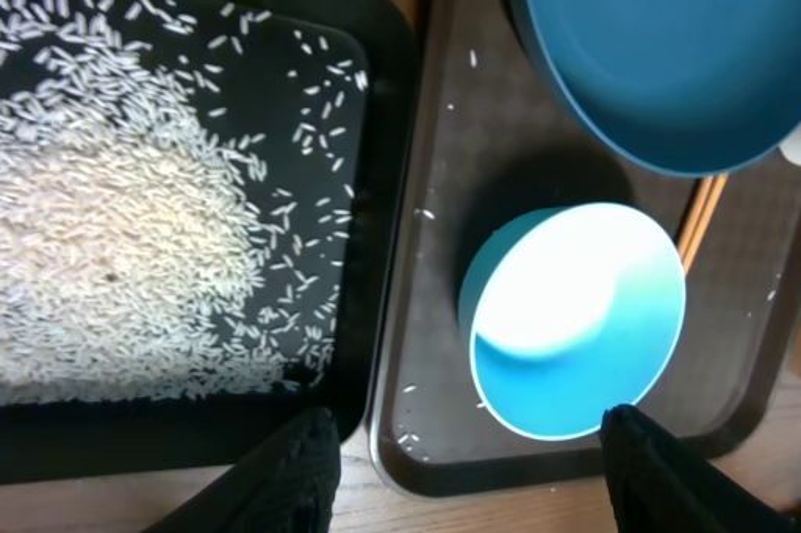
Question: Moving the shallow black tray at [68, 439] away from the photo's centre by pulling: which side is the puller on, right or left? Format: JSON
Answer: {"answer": "left"}

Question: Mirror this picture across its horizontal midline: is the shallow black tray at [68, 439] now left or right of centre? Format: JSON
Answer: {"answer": "left"}

